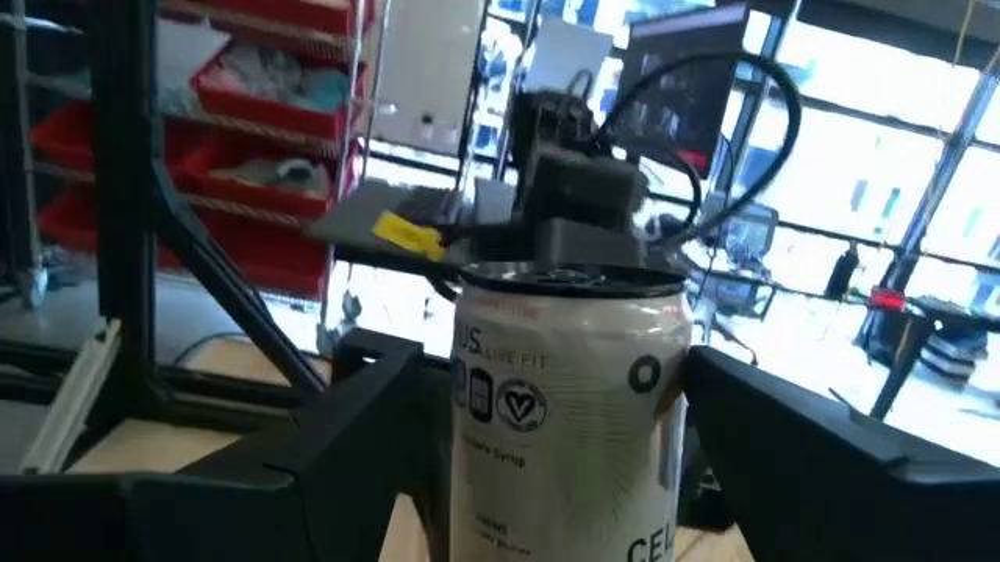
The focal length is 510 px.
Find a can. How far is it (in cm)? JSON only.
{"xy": [571, 344], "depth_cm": 9.3}
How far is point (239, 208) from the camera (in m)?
2.046
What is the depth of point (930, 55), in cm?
321.8
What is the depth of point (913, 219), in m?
3.555
